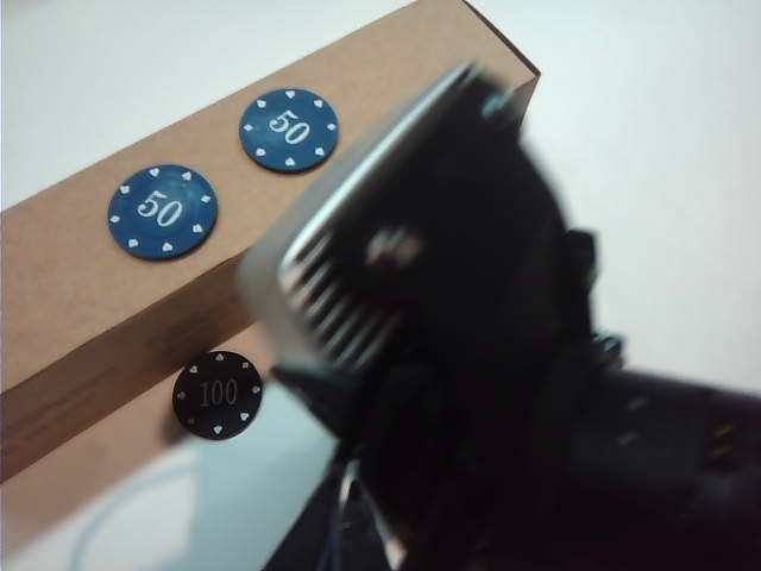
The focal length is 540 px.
1. How far does the black chip sit from the gripper fingertips in cm?
16.6 cm
2. Where's the box located at [101, 321] relative to the claw, left or right?
Left
3. Suppose you drive the end effector forward by 5.5 cm. Would you still come up short of the box located at [101, 321]? (yes/no)
Yes
